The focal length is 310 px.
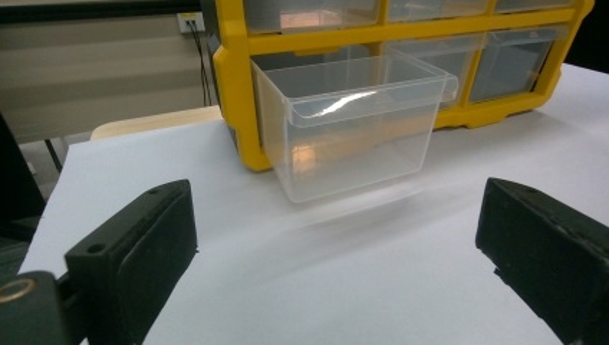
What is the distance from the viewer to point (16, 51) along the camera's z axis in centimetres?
105.9

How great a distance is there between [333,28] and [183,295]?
226 millimetres

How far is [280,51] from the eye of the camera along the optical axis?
239mm

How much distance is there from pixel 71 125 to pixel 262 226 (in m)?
1.384

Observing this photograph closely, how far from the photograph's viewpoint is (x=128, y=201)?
0.261 m

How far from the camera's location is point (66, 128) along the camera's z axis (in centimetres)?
125.2

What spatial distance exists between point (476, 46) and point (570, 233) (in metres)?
0.299

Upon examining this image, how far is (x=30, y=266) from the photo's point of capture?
20.8 cm

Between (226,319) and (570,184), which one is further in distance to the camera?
(570,184)

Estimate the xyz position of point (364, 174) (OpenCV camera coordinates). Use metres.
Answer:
(0.046, 0.001, 0.245)

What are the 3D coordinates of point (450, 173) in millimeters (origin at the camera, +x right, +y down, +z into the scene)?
(136, 0, 291)

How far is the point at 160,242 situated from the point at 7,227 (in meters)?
1.323

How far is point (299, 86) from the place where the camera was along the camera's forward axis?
271 millimetres

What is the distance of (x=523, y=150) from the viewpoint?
0.324 m

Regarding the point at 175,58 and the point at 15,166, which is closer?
the point at 15,166

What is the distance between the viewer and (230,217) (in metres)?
0.244

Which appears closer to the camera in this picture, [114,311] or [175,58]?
[114,311]

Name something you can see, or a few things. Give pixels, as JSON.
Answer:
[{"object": "clear drawer", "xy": [352, 121]}]
